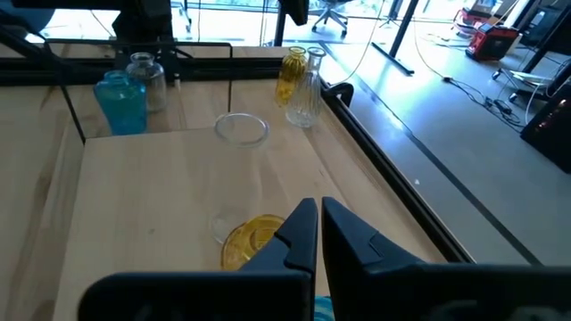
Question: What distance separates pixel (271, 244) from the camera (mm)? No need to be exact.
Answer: 70 millimeters or so.

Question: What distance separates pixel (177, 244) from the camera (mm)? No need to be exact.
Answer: 311 millimeters or so.

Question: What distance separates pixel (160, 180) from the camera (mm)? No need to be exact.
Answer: 368 millimeters or so.

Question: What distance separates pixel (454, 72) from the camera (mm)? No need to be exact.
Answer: 3341 millimeters or so.

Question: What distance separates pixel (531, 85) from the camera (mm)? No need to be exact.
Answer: 3087 millimeters or so.

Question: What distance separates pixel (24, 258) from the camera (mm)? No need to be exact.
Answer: 316 millimeters or so.

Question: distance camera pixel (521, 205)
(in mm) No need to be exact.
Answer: Estimated at 1879 millimeters.

